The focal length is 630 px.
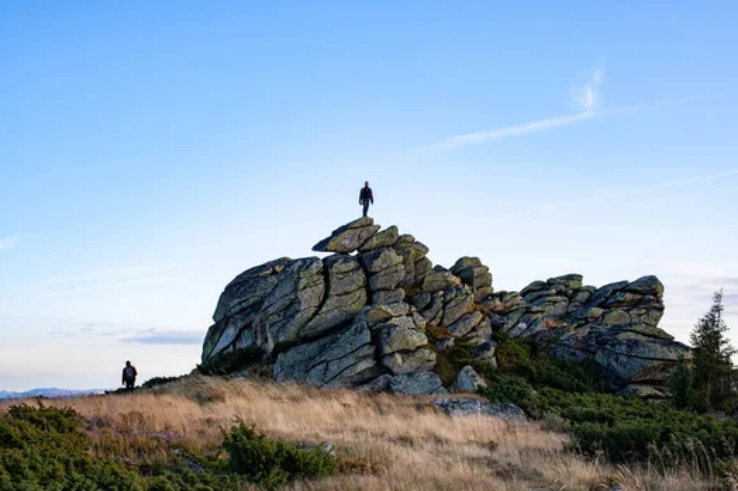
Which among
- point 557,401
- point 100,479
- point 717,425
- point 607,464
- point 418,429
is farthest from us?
point 557,401

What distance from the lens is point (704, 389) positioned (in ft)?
98.8

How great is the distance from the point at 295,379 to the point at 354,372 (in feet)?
10.4

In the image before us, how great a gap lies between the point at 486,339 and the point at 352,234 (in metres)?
10.1

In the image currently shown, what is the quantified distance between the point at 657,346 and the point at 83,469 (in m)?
29.6

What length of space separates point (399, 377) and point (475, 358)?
4900 millimetres

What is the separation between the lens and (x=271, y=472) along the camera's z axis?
1064cm

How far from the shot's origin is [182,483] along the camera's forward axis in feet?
31.7

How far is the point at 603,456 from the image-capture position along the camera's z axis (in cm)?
1431

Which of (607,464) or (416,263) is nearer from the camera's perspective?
(607,464)

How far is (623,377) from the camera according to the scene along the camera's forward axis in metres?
32.8

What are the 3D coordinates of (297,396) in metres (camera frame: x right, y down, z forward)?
(-2.96, 6.28, 26.50)

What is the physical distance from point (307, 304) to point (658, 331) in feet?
63.7

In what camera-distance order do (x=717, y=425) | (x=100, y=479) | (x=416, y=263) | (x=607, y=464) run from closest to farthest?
(x=100, y=479) → (x=607, y=464) → (x=717, y=425) → (x=416, y=263)

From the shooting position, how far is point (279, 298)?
35.0m

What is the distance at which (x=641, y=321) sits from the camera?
39238mm

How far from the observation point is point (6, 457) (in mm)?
9842

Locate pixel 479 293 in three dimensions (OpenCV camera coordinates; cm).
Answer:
(717, 312, 4089)

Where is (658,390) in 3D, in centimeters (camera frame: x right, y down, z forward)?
(1467, 736, 3180)

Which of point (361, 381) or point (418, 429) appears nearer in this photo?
point (418, 429)

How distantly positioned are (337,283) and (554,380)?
1251 centimetres

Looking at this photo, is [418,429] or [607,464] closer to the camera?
[607,464]

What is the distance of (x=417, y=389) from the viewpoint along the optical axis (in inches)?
1159
